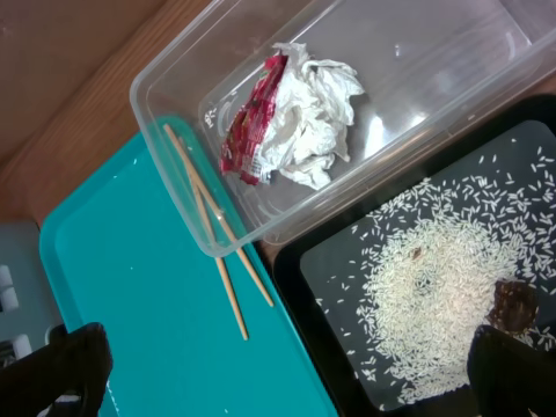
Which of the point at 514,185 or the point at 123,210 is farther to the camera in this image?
the point at 123,210

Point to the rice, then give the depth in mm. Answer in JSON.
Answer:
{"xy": [429, 289], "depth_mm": 324}

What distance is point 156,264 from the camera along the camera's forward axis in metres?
0.46

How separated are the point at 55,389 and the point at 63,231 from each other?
0.53 meters

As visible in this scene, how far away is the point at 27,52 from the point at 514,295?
564mm

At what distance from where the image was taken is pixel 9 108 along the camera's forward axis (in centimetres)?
50.5

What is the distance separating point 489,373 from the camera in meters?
0.08

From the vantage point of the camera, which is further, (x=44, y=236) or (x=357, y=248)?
(x=44, y=236)

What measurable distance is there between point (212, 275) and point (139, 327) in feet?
0.42

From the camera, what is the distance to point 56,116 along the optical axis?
1.804 ft

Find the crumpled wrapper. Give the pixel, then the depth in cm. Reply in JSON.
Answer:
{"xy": [291, 110], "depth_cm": 33.7}

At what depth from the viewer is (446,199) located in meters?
0.32

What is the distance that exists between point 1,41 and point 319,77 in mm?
356

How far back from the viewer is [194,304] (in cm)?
43.2

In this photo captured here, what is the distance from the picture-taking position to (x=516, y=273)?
0.971 feet

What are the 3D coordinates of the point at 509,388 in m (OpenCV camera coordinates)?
(0.049, 0.038, 0.077)

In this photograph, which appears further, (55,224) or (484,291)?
(55,224)

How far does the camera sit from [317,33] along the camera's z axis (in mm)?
375

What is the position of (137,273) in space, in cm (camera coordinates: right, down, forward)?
(-17.4, 8.1, 46.9)
